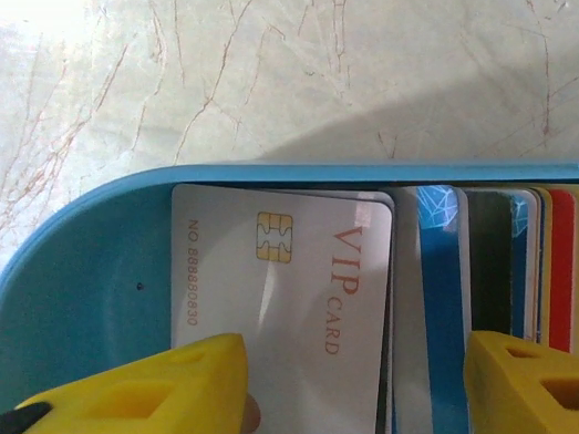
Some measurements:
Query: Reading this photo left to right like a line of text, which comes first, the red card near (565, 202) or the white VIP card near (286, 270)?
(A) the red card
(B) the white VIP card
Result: B
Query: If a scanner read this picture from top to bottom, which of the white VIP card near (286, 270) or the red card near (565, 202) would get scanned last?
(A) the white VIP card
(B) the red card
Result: A
